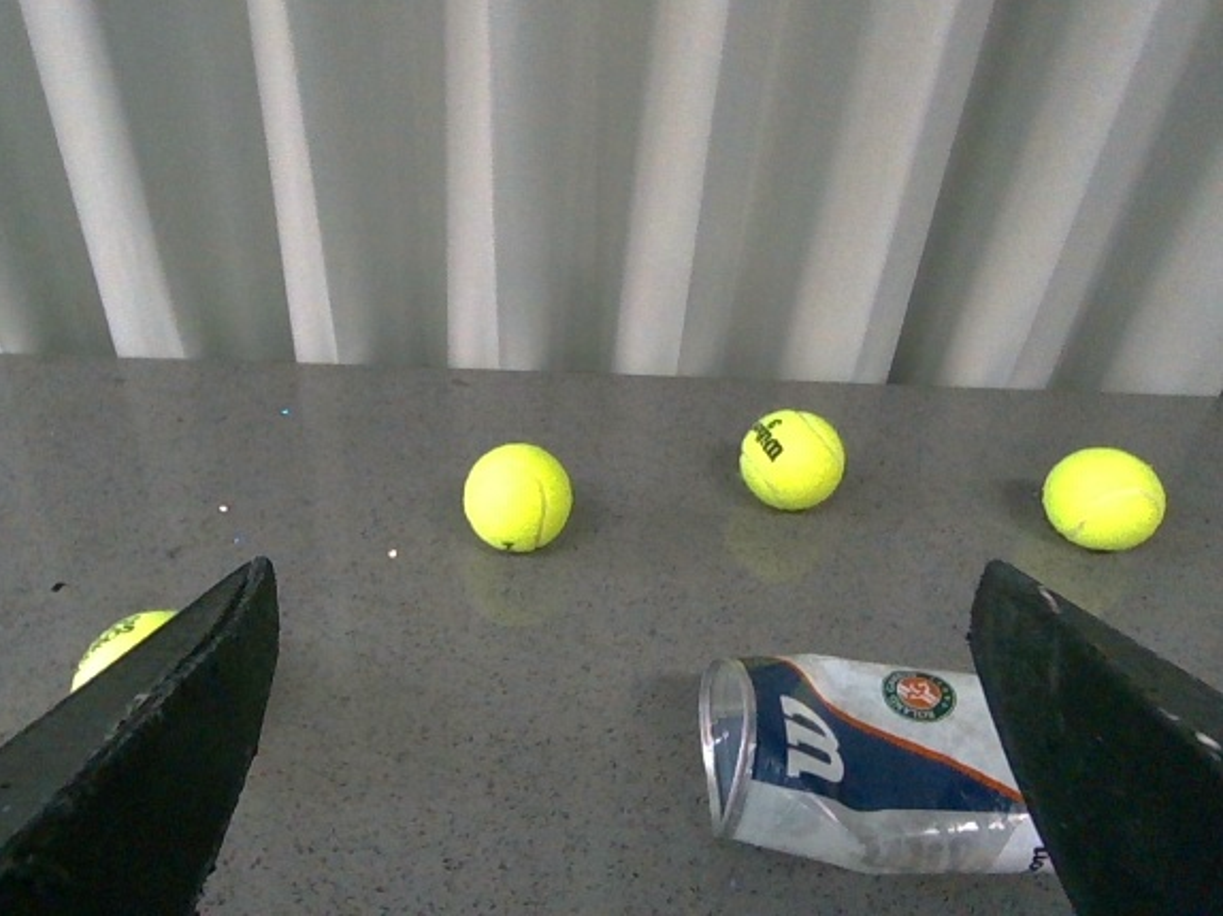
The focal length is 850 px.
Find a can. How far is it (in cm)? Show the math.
Location: (855, 765)
Endpoints: (874, 663), (874, 872)
Apparent size = 872 - 663 = 209 px
Physical size ≈ 8.6 cm
Depth = focal length × physical size / apparent size = 850 × 8.6 / 209 = 35.0 cm
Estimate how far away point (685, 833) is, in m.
0.377
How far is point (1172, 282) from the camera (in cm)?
71.1
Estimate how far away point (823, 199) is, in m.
0.686
